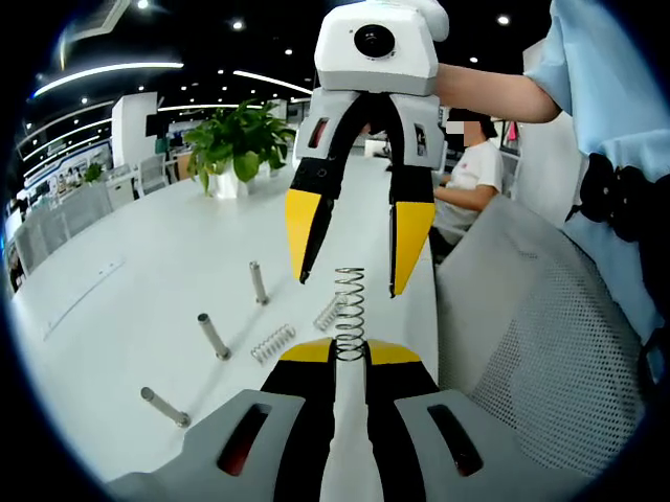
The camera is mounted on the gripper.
Please tell me the depth of pixel column 402, row 93 as seen from the camera. 11.8 cm
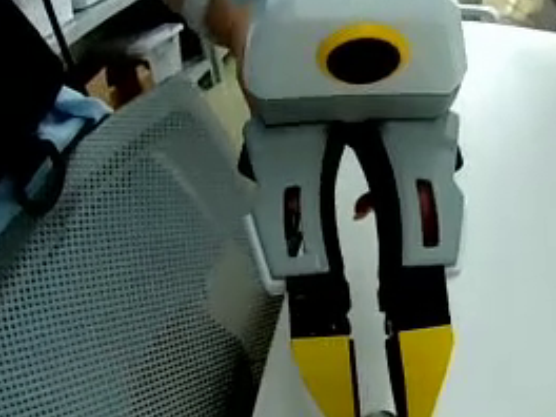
Please tell me the depth of pixel column 13, row 289 as seen from the camera. 19.7 cm
